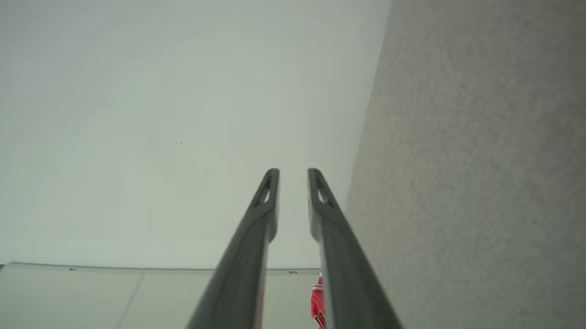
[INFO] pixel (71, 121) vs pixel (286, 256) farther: pixel (286, 256)
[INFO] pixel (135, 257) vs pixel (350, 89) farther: pixel (135, 257)
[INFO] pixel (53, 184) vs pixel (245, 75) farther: pixel (53, 184)
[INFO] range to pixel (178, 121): 64.7 centimeters
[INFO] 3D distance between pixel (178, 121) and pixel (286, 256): 78.5 centimeters
